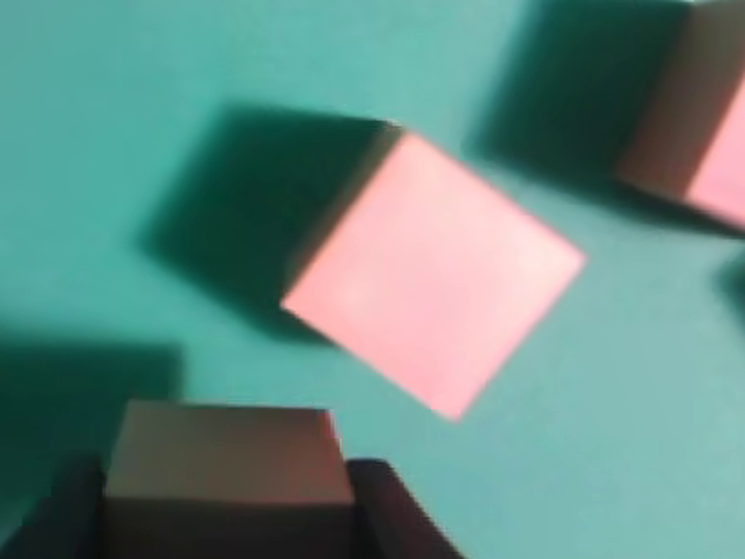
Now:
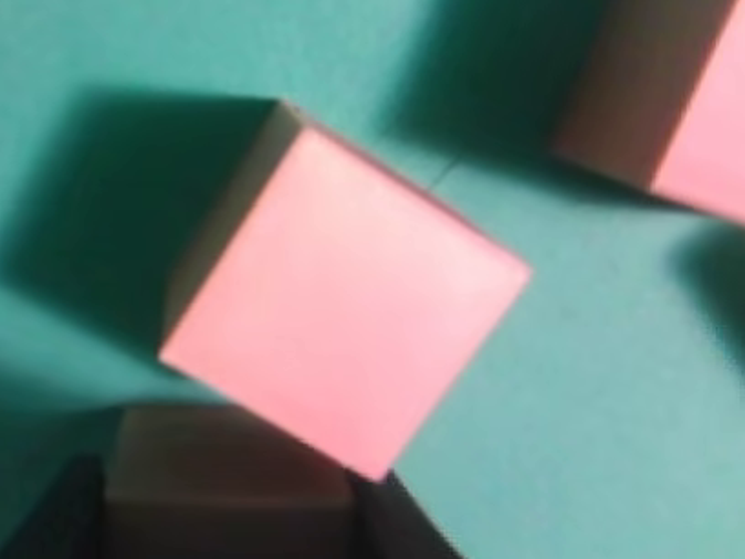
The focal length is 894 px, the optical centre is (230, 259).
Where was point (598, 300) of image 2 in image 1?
[649, 308]
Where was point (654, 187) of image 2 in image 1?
[689, 196]
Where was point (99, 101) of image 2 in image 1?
[239, 116]
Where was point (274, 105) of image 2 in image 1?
[382, 124]
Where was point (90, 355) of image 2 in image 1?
[214, 323]
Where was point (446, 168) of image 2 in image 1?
[524, 185]
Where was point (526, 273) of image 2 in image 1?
[582, 259]
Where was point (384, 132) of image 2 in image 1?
[472, 151]
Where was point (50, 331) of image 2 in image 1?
[184, 300]
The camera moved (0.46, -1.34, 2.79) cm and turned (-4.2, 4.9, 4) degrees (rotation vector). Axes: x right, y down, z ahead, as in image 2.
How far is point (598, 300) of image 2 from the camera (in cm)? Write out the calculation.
Match in image 1: (649, 308)
Lens distortion: small
Corrected for the turn = (649, 308) rotated by (4.2, -4.9, -4) degrees = (559, 216)
Shift in y = 216 − 300 = -84 px
Pixels from centre = 216 − 259 = -43 px
Depth = (focal length × move down − pixels from centre × move ahead) ÷ shift = (894 × (-1.34) − (-43) × 2.79) ÷ (-84) = (-1197.96 − (-119.97)) ÷ (-84) = -1077.99 ÷ (-84) = 12.8 cm
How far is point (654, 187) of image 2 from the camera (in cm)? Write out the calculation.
Match in image 1: (689, 196)
Lens distortion: small
Corrected for the turn = (689, 196) rotated by (4.2, -4.9, -4) degrees = (592, 105)
Shift in y = 105 − 187 = -82 px
Pixels from centre = 105 − 259 = -154 px
Depth = (focal length × move down − pixels from centre × move ahead) ÷ shift = (894 × (-1.34) − (-154) × 2.79) ÷ (-82) = (-1197.96 − (-429.66)) ÷ (-82) = -768.3 ÷ (-82) = 9.4 cm
